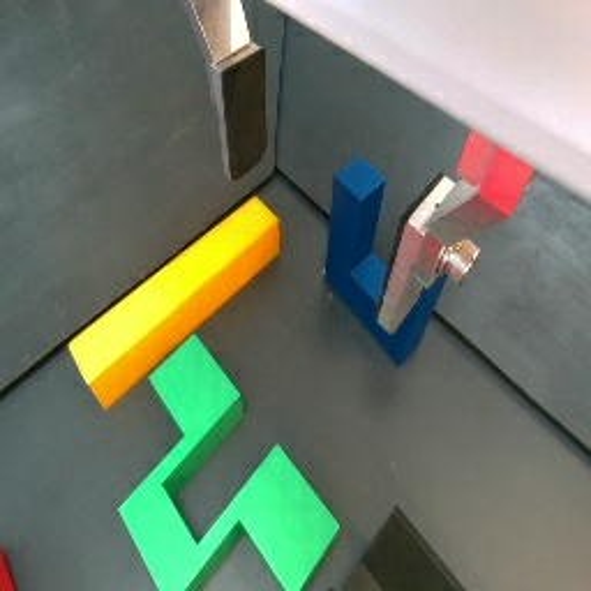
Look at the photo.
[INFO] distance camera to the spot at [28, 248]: 0.31 m
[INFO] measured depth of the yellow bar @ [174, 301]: 0.31 m
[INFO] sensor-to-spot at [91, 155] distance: 0.33 m
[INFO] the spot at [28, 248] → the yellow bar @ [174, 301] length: 0.13 m
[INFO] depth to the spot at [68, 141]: 0.32 m
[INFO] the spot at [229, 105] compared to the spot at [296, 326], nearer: the spot at [229, 105]
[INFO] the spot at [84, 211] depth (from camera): 0.33 m
